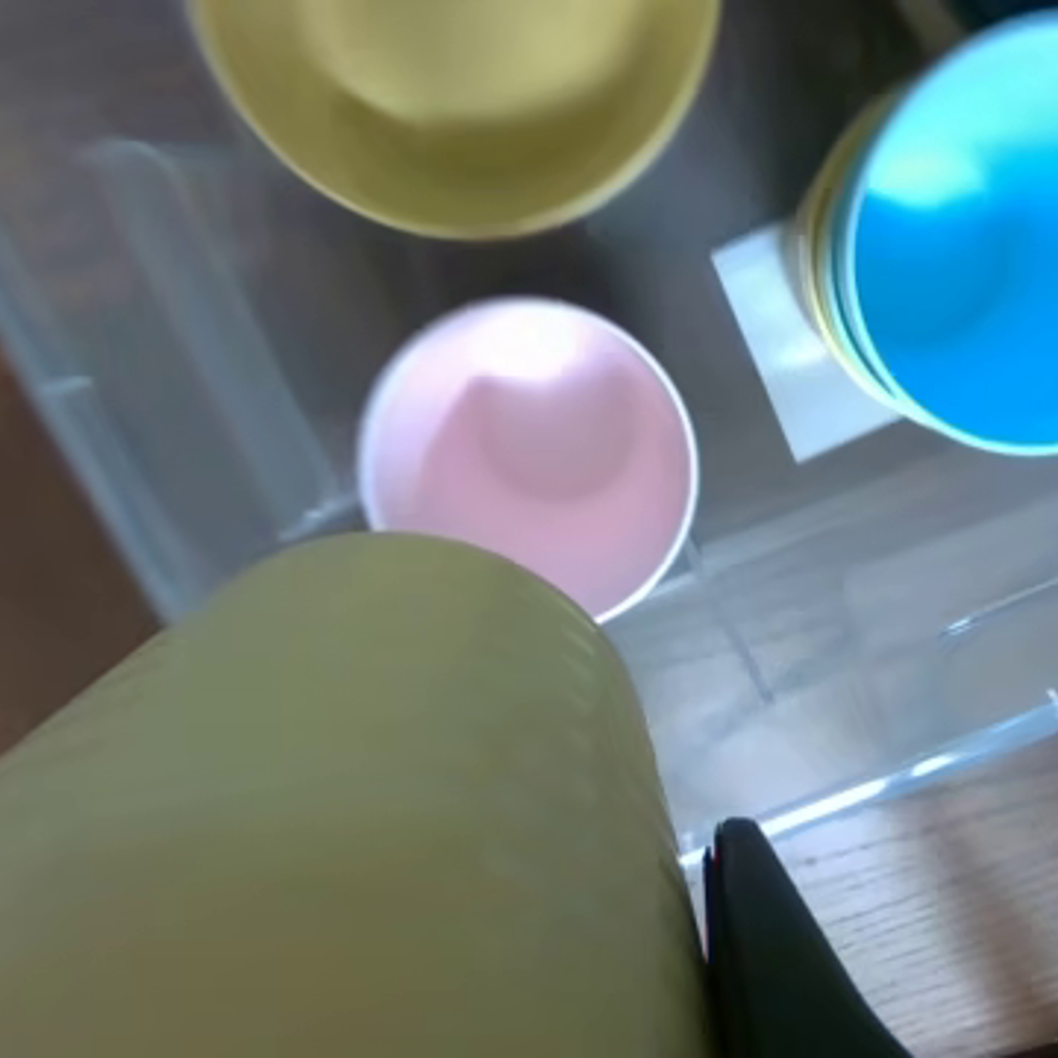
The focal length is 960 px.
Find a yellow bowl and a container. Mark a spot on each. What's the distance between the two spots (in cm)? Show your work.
Yellow bowl: pixel (468, 116), depth ~ 26.4 cm
Container: pixel (933, 598), depth ~ 32.9 cm
Difference across the image ~ 20.2 cm
Depth difference = 32.9 - 26.4 = 6.5 cm
Total distance = sqrt(difference across the image**2 + depth difference**2) = sqrt(20.2**2 + 6.5**2) = 21.2 cm
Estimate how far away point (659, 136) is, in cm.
22.5
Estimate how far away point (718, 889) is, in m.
0.078
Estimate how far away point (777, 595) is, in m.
0.326
